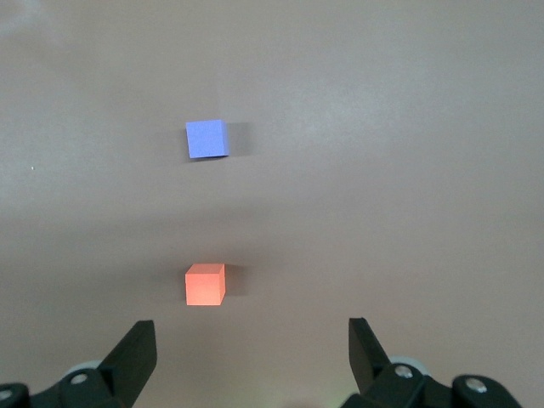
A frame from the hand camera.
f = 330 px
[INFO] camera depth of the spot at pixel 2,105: 0.610 m
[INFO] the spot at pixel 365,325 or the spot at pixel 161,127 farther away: the spot at pixel 161,127
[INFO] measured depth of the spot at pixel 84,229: 0.645 m
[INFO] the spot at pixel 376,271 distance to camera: 0.647 m
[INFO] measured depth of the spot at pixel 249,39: 0.583 m
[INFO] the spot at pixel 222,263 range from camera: 0.650 m
